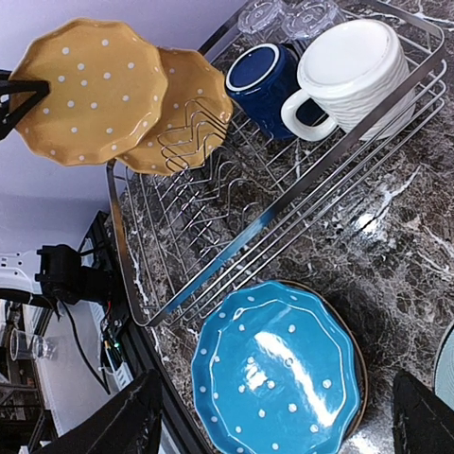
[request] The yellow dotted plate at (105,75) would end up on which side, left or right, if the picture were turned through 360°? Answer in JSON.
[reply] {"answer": "left"}
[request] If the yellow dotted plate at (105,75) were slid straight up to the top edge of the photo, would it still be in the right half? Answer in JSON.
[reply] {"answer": "no"}
